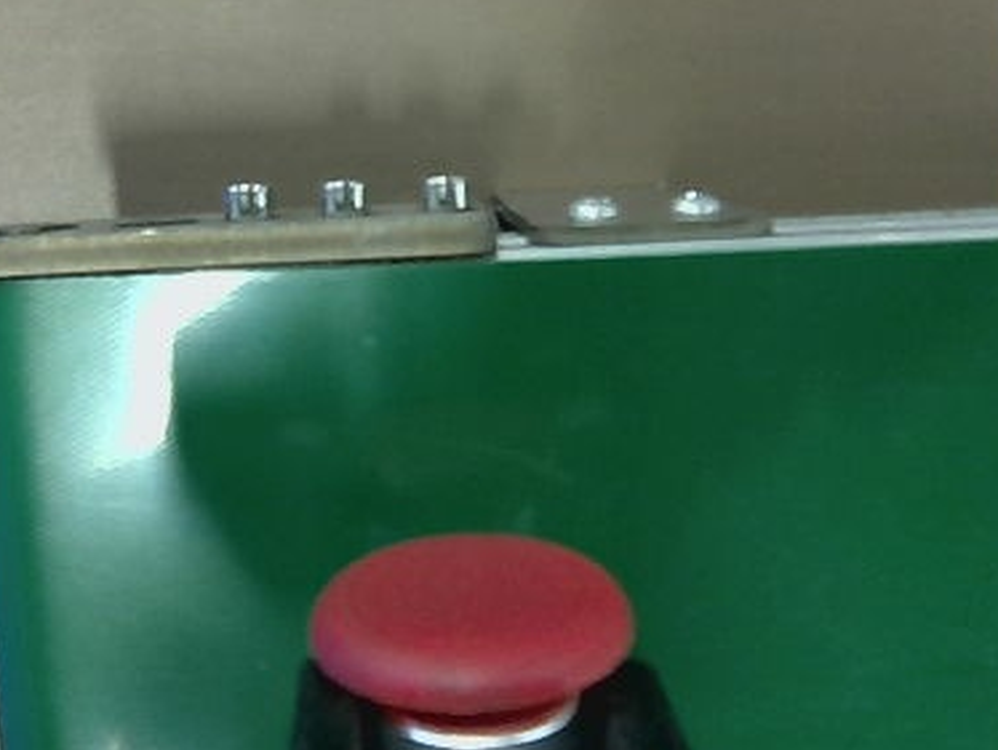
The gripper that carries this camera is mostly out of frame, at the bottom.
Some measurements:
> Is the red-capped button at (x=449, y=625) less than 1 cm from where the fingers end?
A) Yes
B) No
B
